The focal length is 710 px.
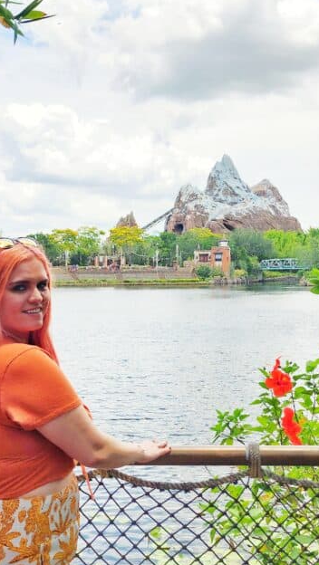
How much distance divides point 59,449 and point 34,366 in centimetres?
16

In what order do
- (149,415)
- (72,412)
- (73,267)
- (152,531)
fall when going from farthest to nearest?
(73,267)
(149,415)
(152,531)
(72,412)

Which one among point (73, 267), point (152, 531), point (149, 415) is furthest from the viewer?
point (73, 267)

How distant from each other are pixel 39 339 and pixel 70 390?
169mm

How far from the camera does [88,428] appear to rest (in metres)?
1.19

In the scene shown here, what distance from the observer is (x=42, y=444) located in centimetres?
123

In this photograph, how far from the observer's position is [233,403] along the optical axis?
15.0 metres

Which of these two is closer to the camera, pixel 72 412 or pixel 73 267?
pixel 72 412

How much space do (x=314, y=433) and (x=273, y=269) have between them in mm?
70816

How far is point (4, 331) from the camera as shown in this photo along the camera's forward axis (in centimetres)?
127

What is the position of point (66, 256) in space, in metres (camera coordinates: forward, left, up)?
(64.78, 8.48, 2.36)

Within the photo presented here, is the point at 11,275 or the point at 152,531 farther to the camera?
the point at 152,531

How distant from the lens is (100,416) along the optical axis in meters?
14.1

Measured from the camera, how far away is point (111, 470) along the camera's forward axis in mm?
1666

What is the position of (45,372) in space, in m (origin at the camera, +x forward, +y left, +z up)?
(1.19, 0.19, -0.15)

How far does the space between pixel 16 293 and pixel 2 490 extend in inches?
13.4

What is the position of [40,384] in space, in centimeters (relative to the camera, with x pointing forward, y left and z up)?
(118, 20, -17)

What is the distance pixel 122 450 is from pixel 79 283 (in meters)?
63.3

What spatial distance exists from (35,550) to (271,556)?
1153 mm

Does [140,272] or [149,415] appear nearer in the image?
[149,415]

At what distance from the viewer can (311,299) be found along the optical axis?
4974 cm

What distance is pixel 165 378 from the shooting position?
19.3 m

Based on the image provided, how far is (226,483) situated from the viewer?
1655 millimetres
